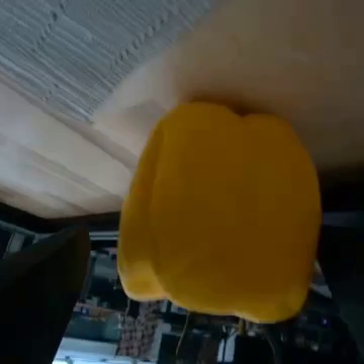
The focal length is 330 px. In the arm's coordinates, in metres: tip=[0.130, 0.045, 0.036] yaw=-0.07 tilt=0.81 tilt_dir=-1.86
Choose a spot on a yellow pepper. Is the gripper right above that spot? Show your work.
Yellow pepper: pixel (218, 213)
Spot straight below the gripper: (210, 242)
Error right in the image ~ 0.000 m
Error up in the image ~ 0.009 m
Image right, in the arm's axes = (cos(yaw), sin(yaw)) = (cos(-0.07), sin(-0.07)) = (0.998, -0.070)
Image up, in the arm's axes = (-sin(yaw), cos(yaw)) = (0.070, 0.998)
Move = error right * image right + error up * image up = 0.000 * (0.998, -0.070) + 0.009 * (0.070, 0.998) = (0.001, 0.009) m
Goal = tip + move = (0.130, 0.045) + (0.001, 0.009) = (0.131, 0.054) m
Length of the move = sqrt(0.001**2 + 0.009**2) = 0.009 m
Lined up (within 0.02 m)? 0.009 < 0.02, so yes
